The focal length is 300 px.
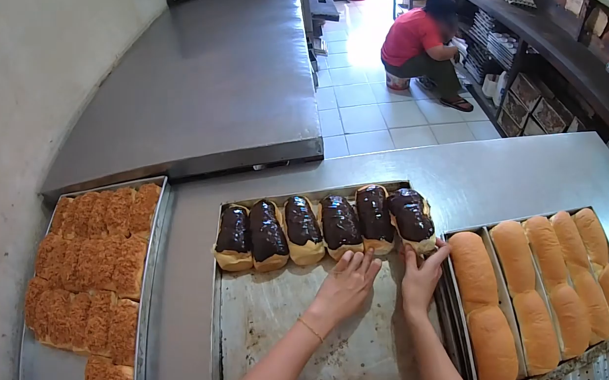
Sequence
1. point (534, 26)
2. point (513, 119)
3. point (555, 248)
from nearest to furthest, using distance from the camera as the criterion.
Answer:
point (555, 248)
point (534, 26)
point (513, 119)

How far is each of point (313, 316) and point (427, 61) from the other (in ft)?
6.20

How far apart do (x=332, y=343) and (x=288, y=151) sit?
0.41 meters

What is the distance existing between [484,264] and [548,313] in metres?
0.15

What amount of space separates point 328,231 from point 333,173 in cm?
18.0

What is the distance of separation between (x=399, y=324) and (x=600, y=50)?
2070 millimetres

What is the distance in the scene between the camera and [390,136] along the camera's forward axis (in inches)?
70.16

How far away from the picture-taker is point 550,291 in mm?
367

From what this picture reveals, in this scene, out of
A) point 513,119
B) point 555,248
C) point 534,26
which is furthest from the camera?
point 513,119

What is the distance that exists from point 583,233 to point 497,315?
0.29m

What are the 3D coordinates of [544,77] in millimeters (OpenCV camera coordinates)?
(1395, -676, 1270)

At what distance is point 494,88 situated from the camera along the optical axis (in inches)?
67.47

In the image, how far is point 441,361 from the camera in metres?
0.34

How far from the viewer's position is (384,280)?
0.51m

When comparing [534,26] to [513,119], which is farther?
[513,119]

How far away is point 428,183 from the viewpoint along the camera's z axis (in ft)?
2.08

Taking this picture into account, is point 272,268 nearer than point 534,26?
Yes

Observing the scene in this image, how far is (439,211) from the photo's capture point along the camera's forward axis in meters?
0.58

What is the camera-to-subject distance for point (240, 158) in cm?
69.3

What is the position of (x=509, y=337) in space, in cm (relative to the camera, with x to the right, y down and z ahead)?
(29.7, 21.9, 33.0)

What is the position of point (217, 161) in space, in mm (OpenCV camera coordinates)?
(-208, -67, 703)

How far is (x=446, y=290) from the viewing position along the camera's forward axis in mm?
446
